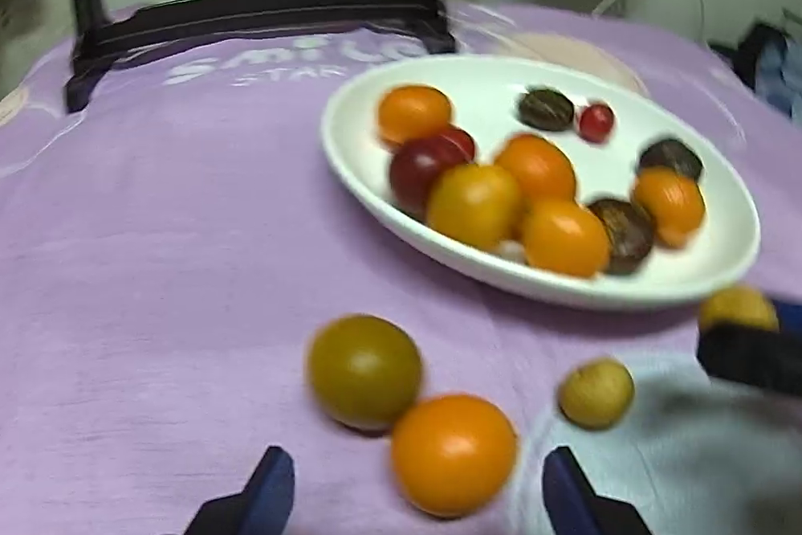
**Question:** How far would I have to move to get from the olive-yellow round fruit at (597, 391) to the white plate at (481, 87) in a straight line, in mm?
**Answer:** 253 millimetres

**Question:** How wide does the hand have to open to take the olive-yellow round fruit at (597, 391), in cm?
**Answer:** 2.8 centimetres

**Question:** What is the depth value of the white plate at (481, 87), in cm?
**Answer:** 32.4 centimetres

